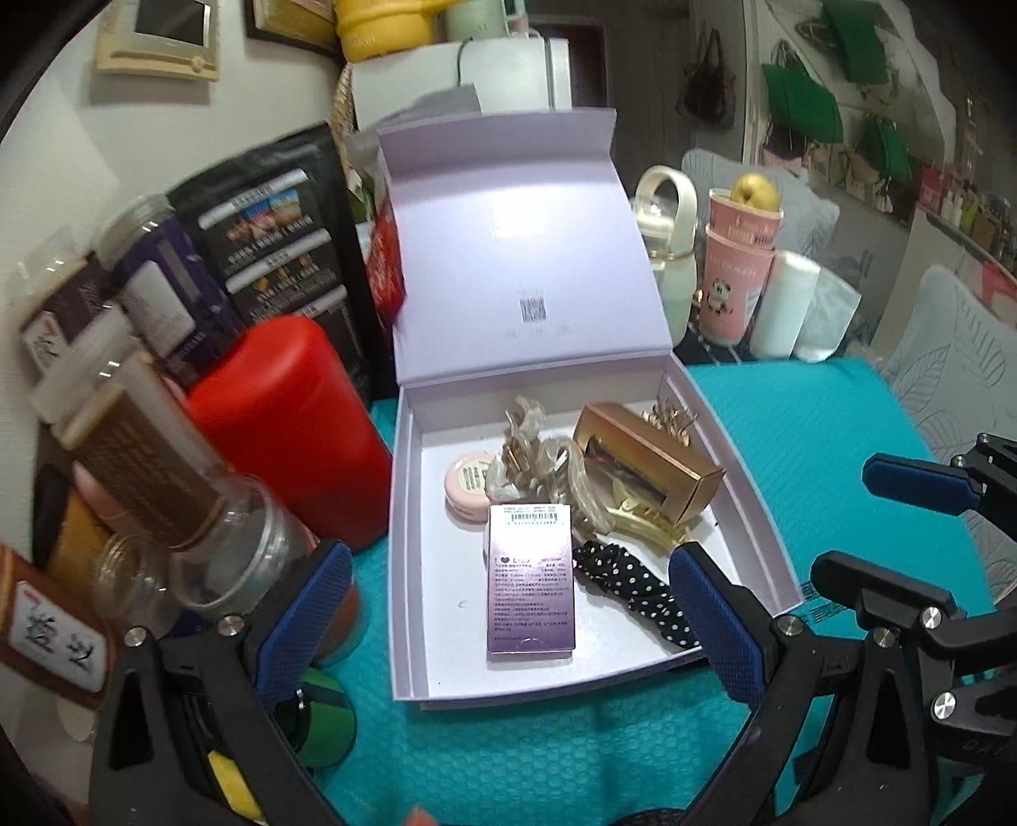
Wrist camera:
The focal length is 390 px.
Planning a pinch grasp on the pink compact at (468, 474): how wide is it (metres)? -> It's about 0.029 metres across.
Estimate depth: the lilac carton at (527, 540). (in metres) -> The depth is 0.226 metres.
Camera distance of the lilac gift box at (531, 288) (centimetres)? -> Maybe 29.9 centimetres.
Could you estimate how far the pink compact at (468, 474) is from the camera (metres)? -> Approximately 0.272 metres.
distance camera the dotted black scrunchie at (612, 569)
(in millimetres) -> The camera is 216 millimetres from the dotted black scrunchie at (612, 569).
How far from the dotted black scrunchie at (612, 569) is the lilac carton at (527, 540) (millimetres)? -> That's roughly 54 millimetres.
